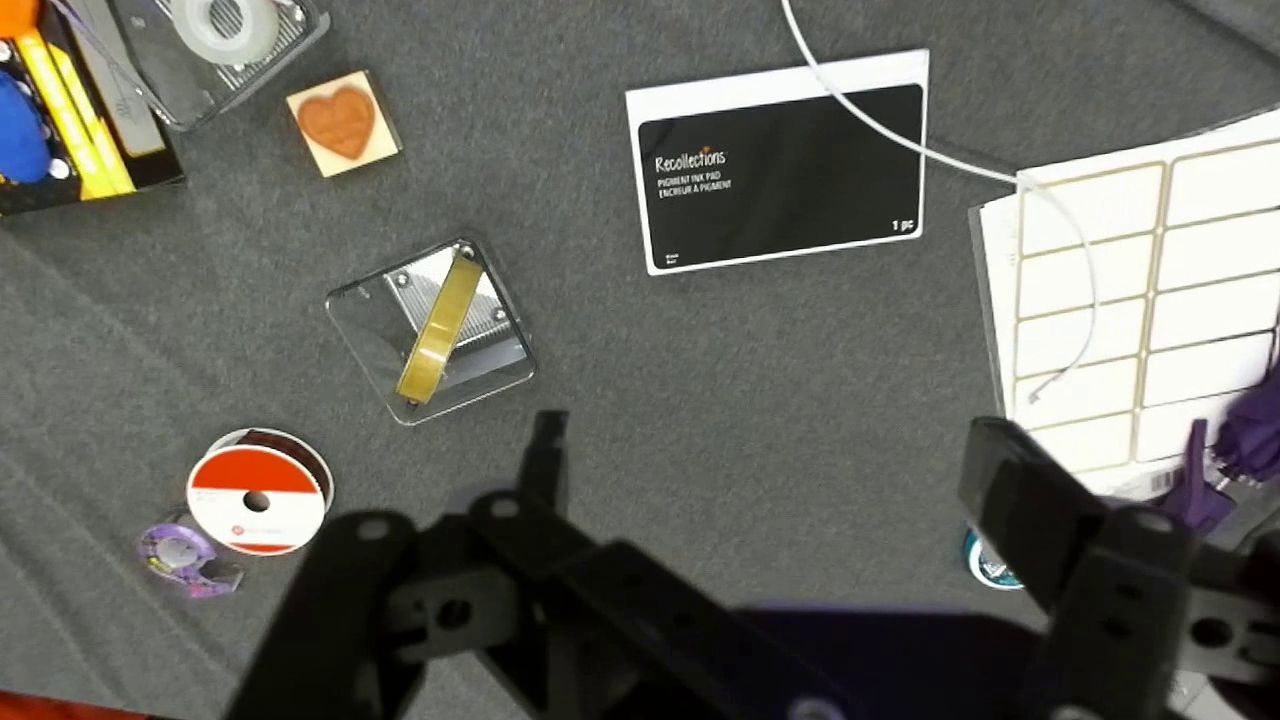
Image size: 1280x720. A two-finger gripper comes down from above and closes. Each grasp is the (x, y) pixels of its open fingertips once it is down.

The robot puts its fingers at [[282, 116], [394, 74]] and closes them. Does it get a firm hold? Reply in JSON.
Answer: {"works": true}

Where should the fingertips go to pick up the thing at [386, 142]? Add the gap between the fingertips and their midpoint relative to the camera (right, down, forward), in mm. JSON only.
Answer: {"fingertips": [[298, 140], [404, 104]], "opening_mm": 73, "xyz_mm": [-185, -154, 469]}

